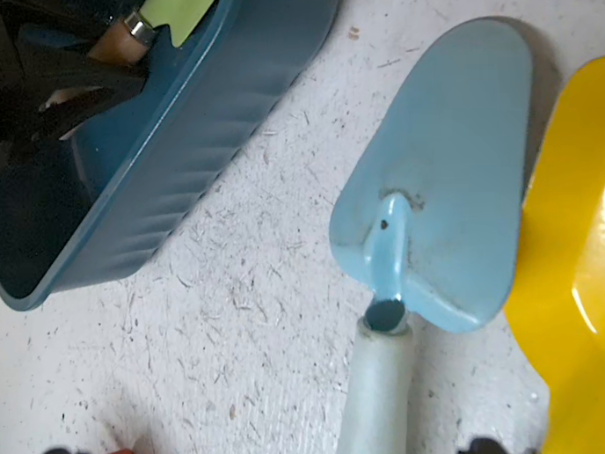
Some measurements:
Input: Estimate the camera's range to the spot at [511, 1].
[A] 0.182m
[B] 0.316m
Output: A
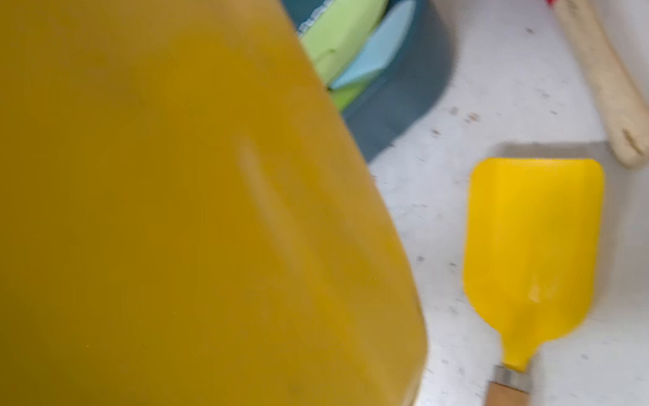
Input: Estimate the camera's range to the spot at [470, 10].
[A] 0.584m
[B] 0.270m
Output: B
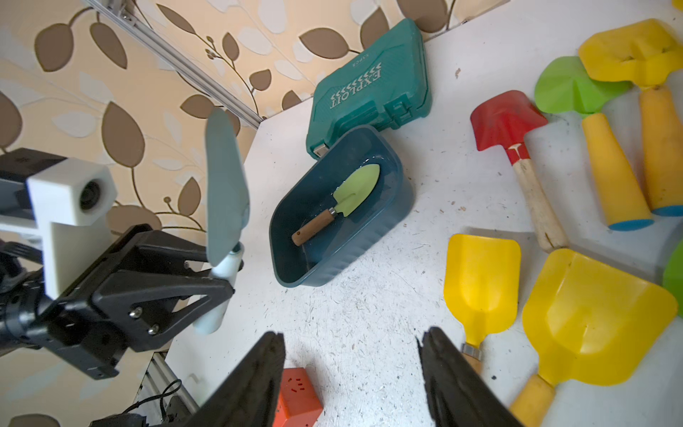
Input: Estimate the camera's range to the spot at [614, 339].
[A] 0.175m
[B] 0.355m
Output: A
